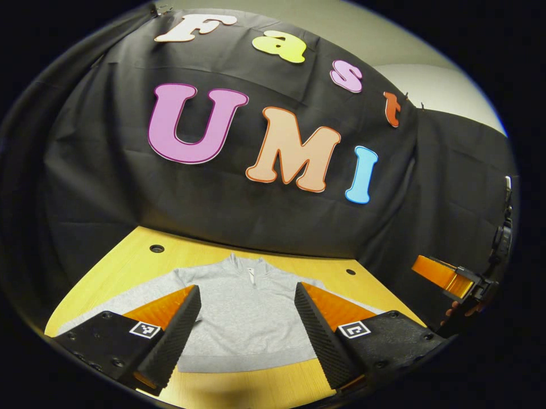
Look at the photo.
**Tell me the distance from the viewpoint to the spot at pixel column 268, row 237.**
roughly 703 millimeters

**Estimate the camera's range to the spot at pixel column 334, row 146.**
roughly 633 millimeters

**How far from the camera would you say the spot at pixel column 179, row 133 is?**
roughly 482 millimeters

